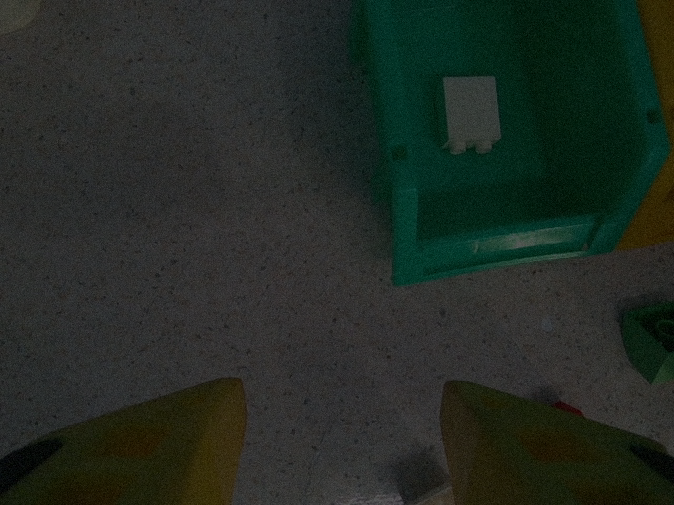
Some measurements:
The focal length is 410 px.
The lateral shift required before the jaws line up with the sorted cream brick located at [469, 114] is 7.1 cm right.
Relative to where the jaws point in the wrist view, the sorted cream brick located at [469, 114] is 3.7 cm up.
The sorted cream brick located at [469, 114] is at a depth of 23.5 cm.
